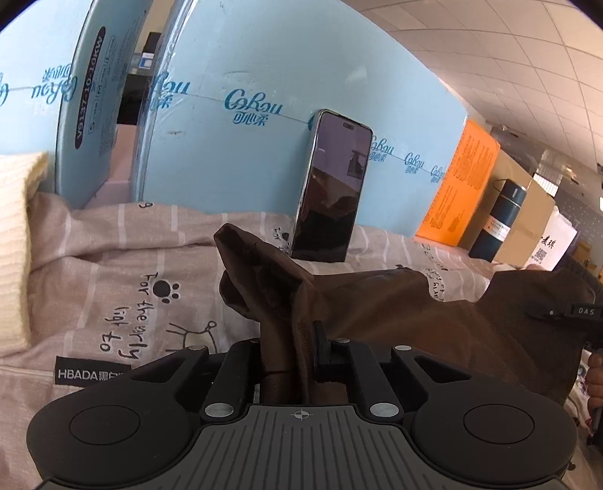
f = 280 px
> what is distance of the printed bedsheet @ <124, 287> to the camera
Report lengths in millimeters. Answer in a sentence.
The camera sees the printed bedsheet @ <124, 287> at a depth of 161 millimeters.
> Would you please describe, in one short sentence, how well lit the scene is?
The scene is evenly and fairly brightly lit, with details easy to make out.
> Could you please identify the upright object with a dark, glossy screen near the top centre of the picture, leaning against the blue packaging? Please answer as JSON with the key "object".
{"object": "smartphone"}
> what is distance of point <226, 105> to the camera
Report lengths in millimeters. Answer in a sentence.
The distance between the lens and point <226, 105> is 199 millimeters.
> How far is the printed bedsheet @ <124, 287> located from the light blue tissue carton @ <241, 157>? Report lengths in millimeters. Answer in a sentence.
The straight-line distance between the printed bedsheet @ <124, 287> and the light blue tissue carton @ <241, 157> is 146 millimeters.
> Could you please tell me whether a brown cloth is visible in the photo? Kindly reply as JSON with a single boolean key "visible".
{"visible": true}
> Say the depth of point <250, 351>. Report lengths in millimeters. Answer in a sentence.
The z-distance from the camera to point <250, 351> is 94 millimeters.
